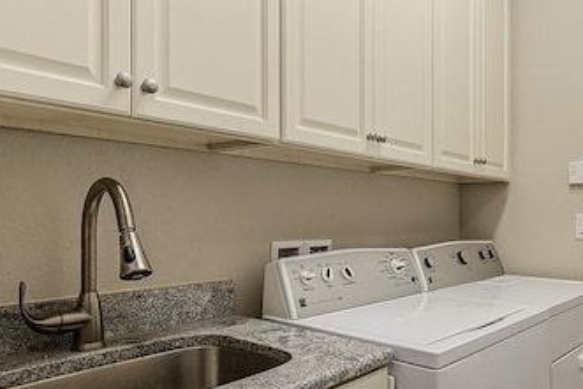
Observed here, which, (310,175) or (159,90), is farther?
(310,175)

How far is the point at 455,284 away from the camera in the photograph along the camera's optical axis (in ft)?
6.70

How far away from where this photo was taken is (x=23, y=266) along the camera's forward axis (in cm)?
131

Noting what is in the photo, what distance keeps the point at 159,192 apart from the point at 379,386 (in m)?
0.82

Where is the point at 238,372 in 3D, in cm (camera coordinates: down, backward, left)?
(46, -133, 13)

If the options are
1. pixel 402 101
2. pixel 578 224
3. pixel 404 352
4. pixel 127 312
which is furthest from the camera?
pixel 578 224

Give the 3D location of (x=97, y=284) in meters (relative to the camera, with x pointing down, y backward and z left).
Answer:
(0.23, -1.40, 0.47)

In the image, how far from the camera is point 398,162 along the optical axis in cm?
177

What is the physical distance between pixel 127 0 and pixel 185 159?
54cm

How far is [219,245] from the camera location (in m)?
1.64

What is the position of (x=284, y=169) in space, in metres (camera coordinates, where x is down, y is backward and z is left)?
(-0.08, -1.82, 0.01)

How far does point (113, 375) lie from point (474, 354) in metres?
0.85

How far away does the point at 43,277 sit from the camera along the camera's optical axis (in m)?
1.33

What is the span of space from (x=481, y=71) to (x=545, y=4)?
554 millimetres

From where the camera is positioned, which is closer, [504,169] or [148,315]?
[148,315]

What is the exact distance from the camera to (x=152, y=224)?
151 cm

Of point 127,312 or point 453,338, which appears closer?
point 453,338

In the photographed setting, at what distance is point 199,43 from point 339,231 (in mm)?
966

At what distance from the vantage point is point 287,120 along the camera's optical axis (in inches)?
55.0

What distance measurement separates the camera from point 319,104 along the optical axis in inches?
58.1

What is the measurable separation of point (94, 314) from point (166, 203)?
38 cm

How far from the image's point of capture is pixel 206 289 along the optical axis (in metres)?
1.57

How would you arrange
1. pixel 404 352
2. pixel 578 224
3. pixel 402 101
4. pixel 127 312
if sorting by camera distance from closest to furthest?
pixel 404 352 → pixel 127 312 → pixel 402 101 → pixel 578 224
